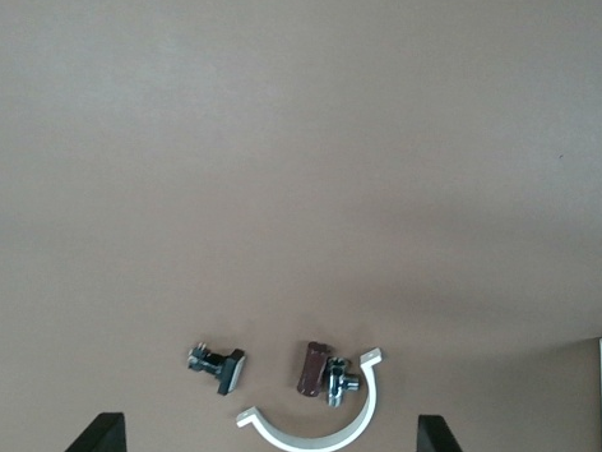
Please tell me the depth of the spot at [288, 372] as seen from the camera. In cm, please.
61.8
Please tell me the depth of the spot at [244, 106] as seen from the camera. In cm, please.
56.7
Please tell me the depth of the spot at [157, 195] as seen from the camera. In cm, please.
58.7
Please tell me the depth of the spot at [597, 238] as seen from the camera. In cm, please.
57.7
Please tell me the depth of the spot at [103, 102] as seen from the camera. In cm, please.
57.1
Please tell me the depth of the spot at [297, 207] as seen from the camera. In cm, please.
58.4
